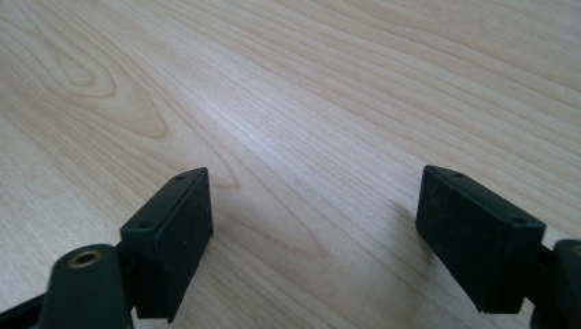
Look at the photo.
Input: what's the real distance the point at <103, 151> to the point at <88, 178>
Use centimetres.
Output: About 1.3 cm.
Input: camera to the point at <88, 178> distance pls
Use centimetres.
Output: About 11.5 cm.
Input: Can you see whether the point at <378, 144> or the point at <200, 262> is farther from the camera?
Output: The point at <378, 144>.
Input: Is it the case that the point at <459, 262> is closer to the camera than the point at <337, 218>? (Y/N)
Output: Y.
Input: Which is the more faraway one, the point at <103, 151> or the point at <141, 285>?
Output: The point at <103, 151>.
